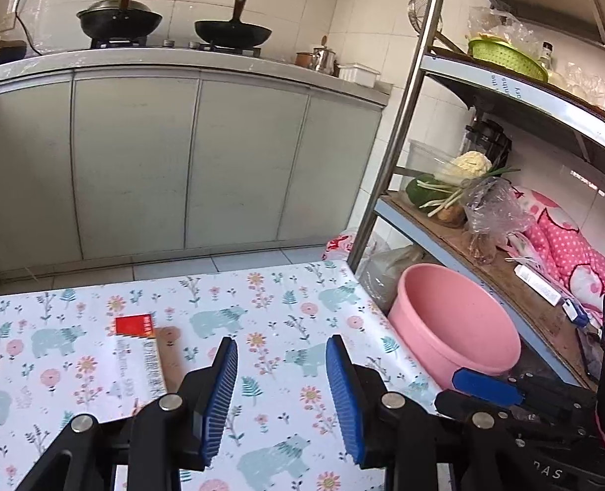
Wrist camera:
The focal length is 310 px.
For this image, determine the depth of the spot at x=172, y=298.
32.2 centimetres
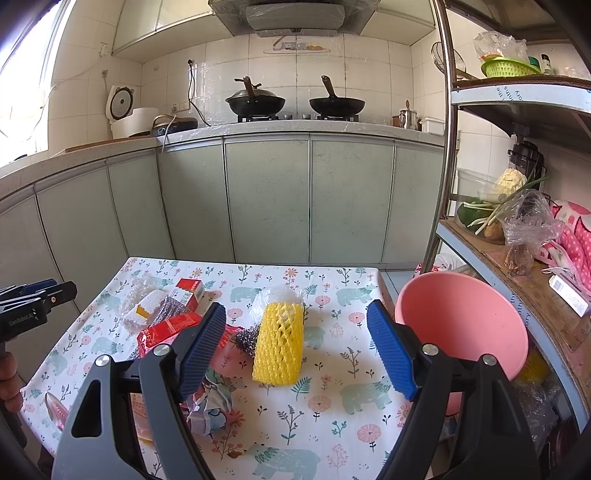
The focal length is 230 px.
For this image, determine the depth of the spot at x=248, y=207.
107.1 centimetres
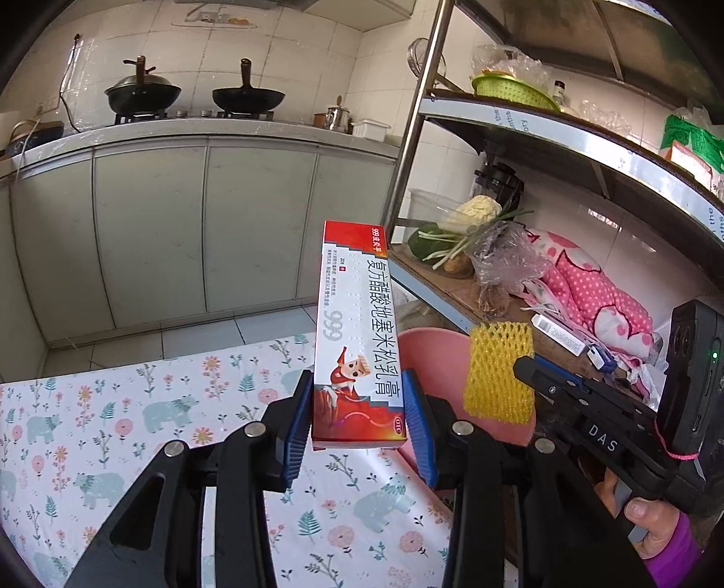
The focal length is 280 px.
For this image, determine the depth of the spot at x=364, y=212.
115.3 centimetres
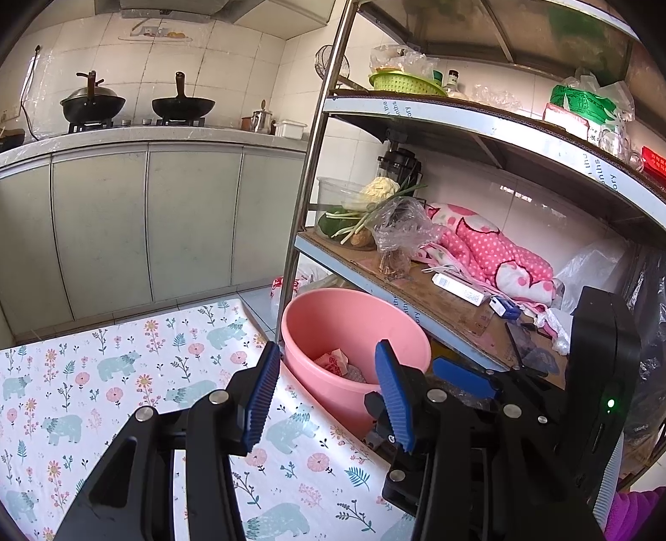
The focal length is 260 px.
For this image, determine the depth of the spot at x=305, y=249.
71.2 centimetres
